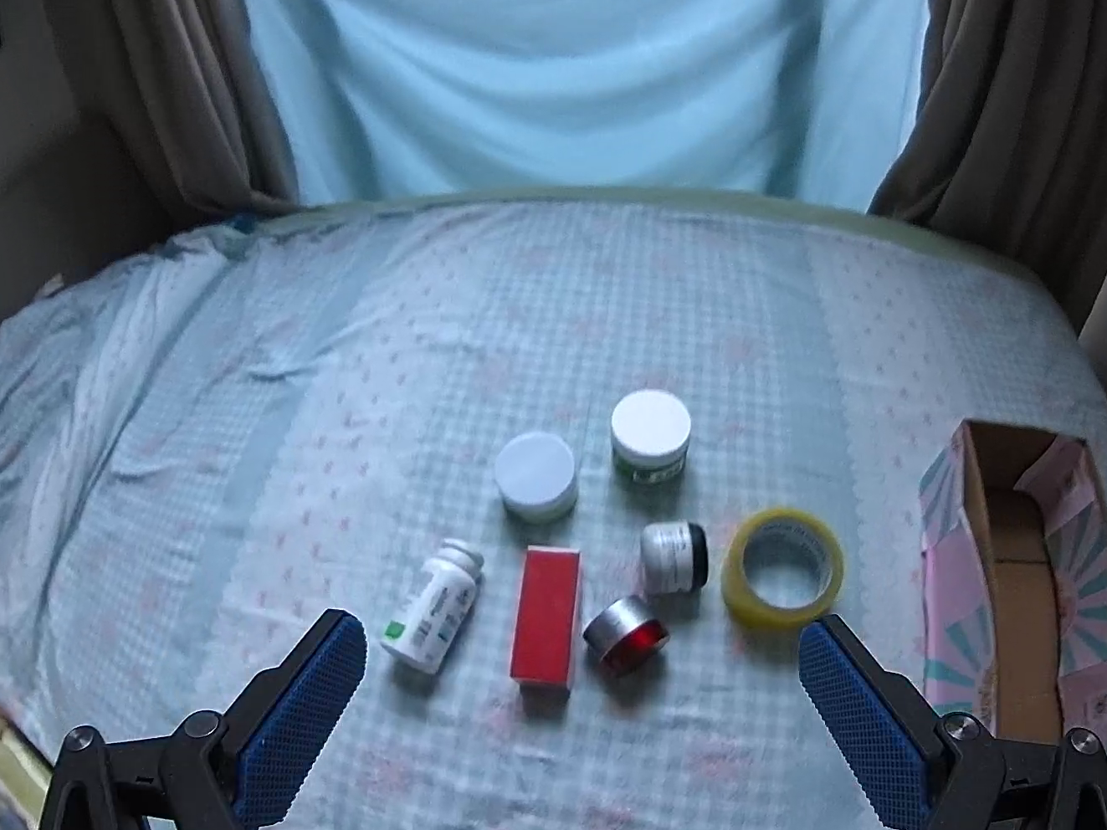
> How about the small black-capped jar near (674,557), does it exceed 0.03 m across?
yes
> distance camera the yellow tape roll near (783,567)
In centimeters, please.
40.5 cm
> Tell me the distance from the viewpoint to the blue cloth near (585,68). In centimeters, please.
72.2 cm
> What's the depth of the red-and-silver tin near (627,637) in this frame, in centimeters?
34.0 cm
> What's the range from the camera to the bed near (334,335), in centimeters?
59.3 cm
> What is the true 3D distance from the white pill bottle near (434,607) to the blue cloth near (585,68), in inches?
35.8 in
